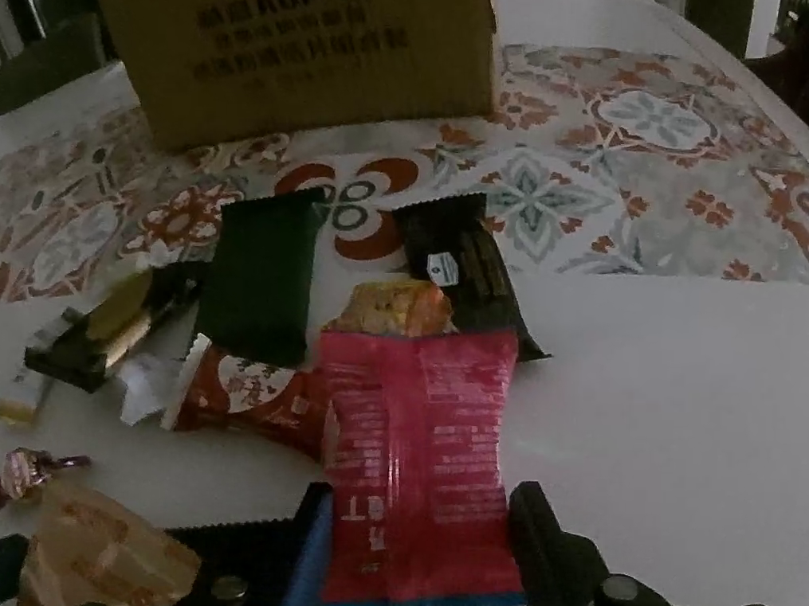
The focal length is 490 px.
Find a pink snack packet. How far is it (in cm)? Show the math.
Position in the image: (418, 451)
Edge pixels: (324, 473), (499, 470)
Apparent size = √((499 − 324)² + (473 − 470)²) = 175 px
Actual size ≈ 4.3 cm
Distance from the camera = focal length × actual size ÷ apparent size = 490 × 4.3 ÷ 175 = 12.0 cm
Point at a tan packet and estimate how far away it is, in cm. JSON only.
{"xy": [99, 555], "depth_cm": 9.7}
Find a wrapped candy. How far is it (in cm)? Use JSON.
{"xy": [19, 471], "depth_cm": 13.4}
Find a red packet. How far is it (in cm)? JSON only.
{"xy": [250, 396], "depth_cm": 14.0}
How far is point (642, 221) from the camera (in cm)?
19.6
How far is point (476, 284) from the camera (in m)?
0.168
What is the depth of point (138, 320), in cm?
16.2
